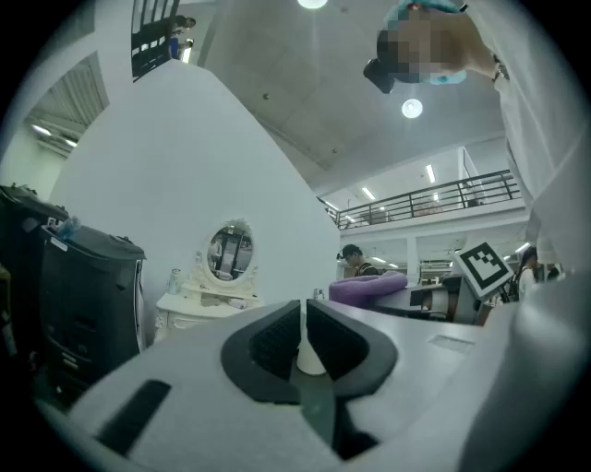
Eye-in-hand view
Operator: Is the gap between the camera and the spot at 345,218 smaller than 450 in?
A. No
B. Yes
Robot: B.
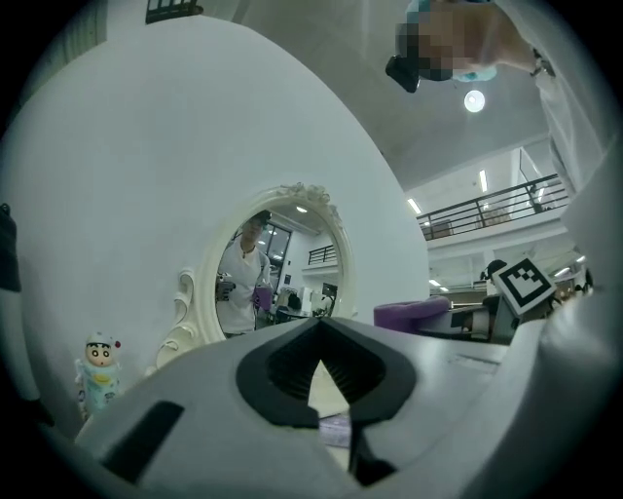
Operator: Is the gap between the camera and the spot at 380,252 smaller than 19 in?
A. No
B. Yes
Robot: A.
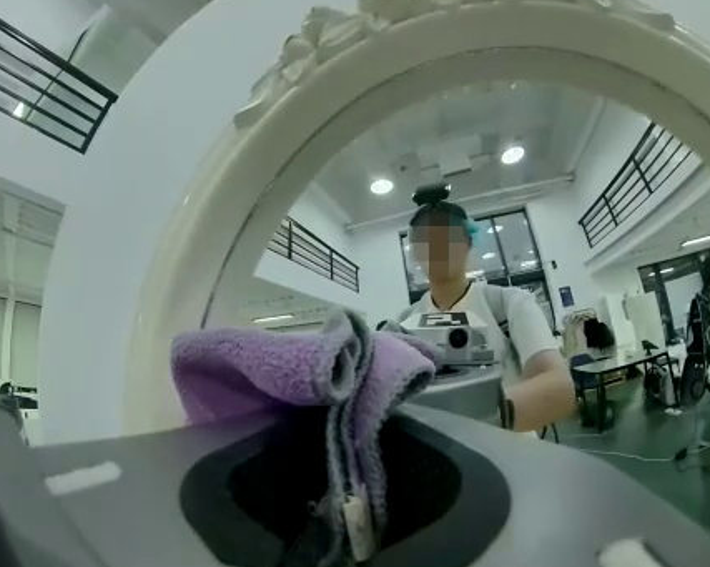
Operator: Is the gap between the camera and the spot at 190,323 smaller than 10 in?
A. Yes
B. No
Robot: A.
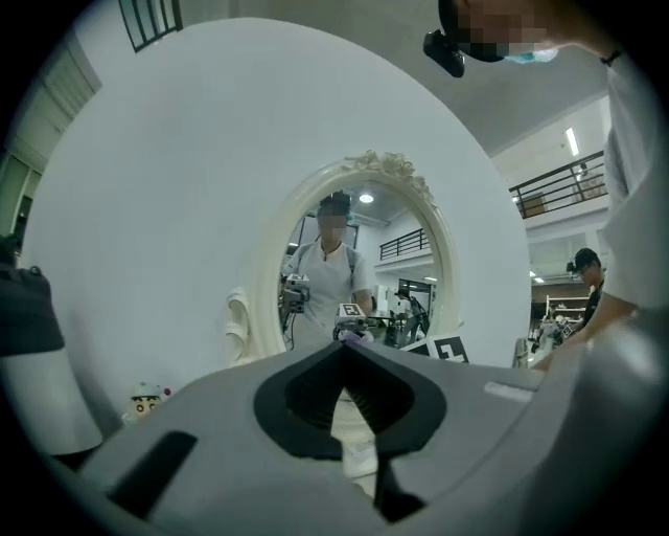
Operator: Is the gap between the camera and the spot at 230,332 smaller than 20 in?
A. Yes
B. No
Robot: A.
